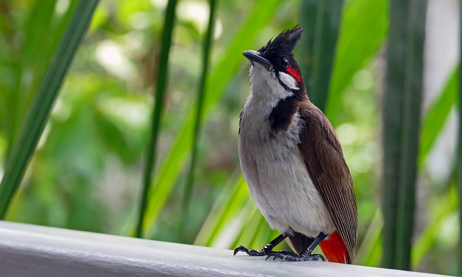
width of the bird - 5.3 cm
the bird depth - 33.9 cm
